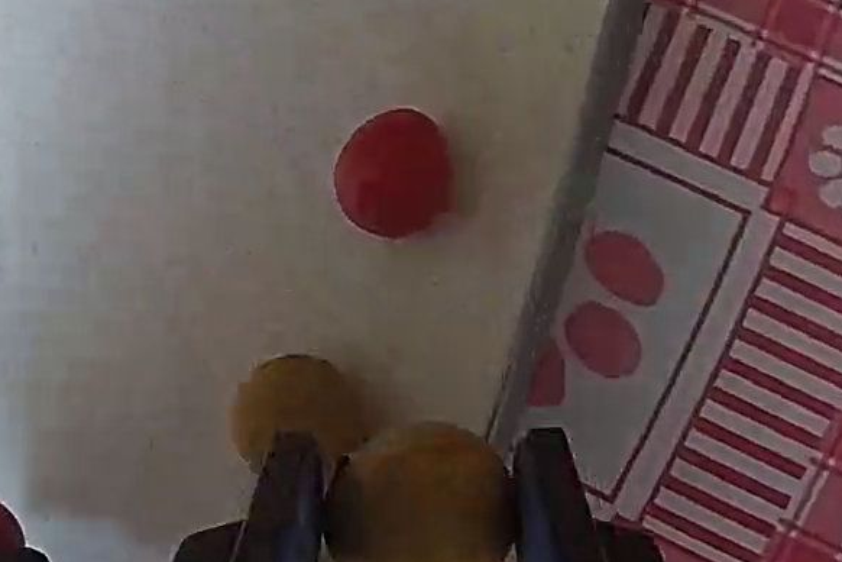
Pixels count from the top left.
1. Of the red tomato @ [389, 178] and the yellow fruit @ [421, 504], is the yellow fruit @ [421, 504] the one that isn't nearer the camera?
No
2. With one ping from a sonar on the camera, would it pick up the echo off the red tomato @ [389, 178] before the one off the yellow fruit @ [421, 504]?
No
